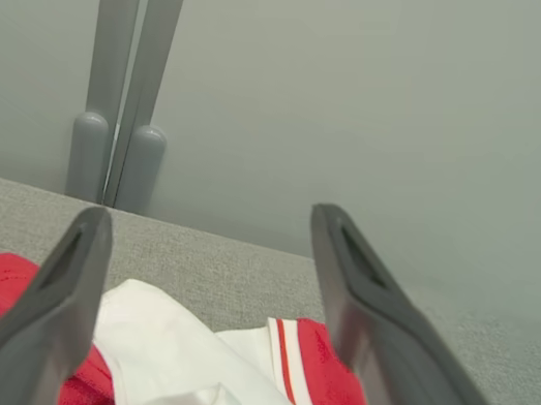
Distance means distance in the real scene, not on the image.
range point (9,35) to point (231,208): 13.1 inches
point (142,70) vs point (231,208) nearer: point (142,70)
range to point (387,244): 27.6 inches
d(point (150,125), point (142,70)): 2.9 inches
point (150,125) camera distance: 22.6 inches
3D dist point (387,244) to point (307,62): 11.4 inches
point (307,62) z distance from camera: 20.6 inches
